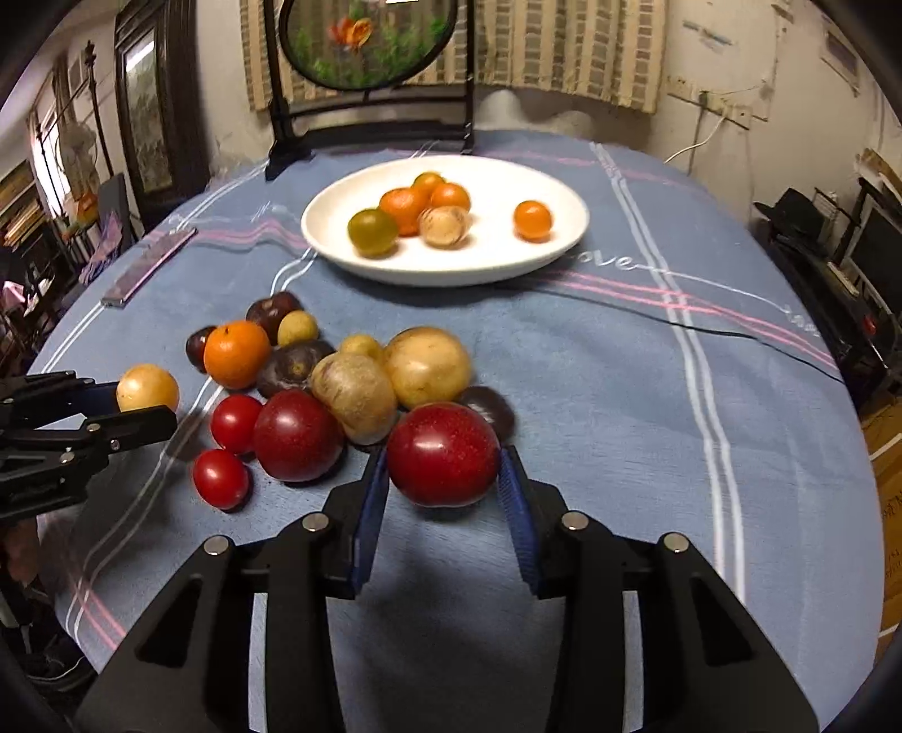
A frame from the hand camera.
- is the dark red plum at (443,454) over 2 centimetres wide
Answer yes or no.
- Yes
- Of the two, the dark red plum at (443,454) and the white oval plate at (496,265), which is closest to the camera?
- The dark red plum
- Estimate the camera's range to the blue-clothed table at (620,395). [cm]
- 17.6 centimetres
